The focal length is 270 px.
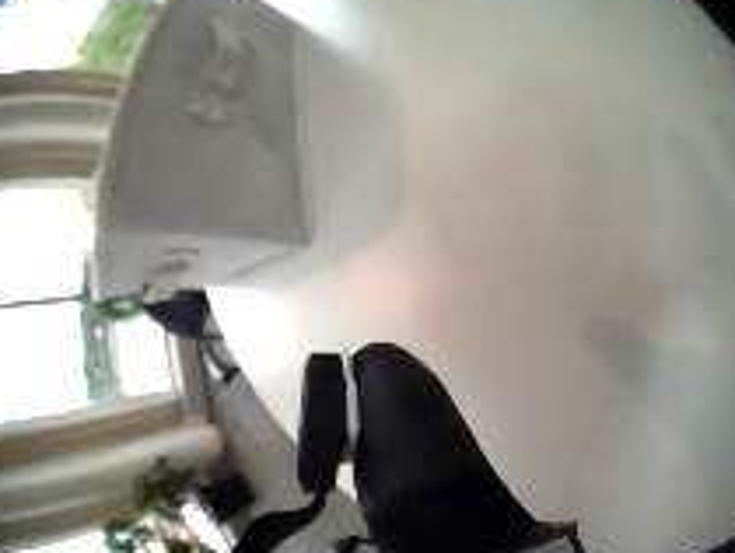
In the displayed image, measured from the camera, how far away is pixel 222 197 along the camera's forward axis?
0.15m

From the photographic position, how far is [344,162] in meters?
0.20

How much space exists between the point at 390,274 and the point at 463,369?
75 millimetres

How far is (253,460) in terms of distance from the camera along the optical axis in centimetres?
119.7

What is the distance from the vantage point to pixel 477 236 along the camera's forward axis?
0.502 ft

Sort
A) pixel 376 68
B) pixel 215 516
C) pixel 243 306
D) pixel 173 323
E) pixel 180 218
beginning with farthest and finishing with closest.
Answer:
1. pixel 215 516
2. pixel 173 323
3. pixel 243 306
4. pixel 376 68
5. pixel 180 218

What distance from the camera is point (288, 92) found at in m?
0.21

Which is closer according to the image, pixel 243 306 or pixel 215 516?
pixel 243 306

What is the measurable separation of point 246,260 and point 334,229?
0.08 m

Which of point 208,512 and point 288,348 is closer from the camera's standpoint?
point 288,348

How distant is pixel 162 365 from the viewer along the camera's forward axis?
5.005ft

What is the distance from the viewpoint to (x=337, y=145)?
0.20 m

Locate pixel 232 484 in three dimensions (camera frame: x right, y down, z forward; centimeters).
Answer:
(-73.8, 125.3, 119.5)

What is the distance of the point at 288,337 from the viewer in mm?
231

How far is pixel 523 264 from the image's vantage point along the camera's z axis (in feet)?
0.46

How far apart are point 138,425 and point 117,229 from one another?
199.3 cm

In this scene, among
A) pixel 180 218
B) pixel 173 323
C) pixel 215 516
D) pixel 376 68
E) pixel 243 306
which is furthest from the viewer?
pixel 215 516

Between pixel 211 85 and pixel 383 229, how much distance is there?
0.526 ft

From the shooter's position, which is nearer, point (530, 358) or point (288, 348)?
point (530, 358)

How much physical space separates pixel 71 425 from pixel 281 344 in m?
2.01

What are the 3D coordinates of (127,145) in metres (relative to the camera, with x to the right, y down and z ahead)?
(-0.127, -0.077, 0.103)

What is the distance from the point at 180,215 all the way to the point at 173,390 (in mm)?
1989

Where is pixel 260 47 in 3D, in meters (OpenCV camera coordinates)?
(-0.083, -0.211, 0.187)
